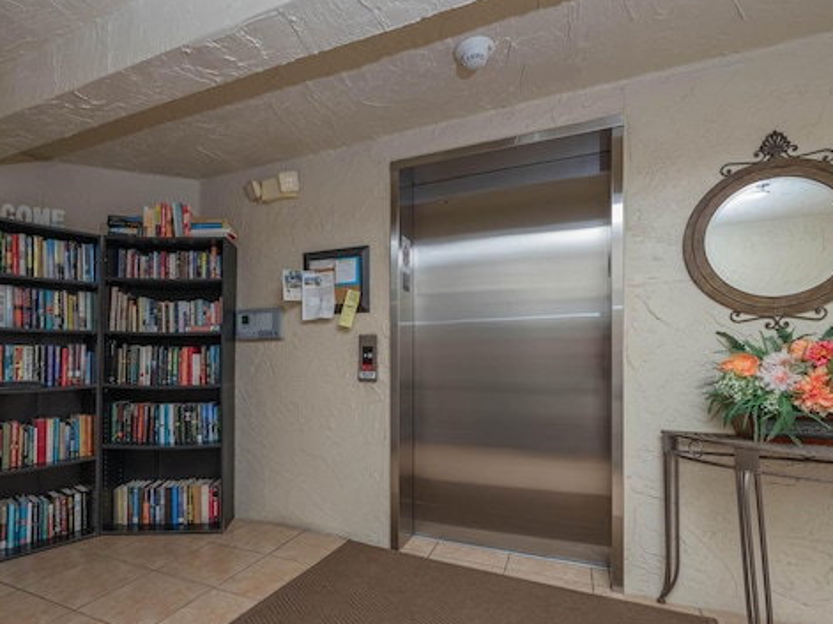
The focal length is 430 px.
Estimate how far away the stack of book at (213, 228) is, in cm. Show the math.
Edge pixels: (189, 229), (237, 234)
Actual size ≈ 29.7 cm
Size in the image = √((237 − 189)² + (234 − 229)²) = 48 px
Distance = focal length × actual size ÷ size in the image = 430 × 29.7 ÷ 48 = 266.1 cm
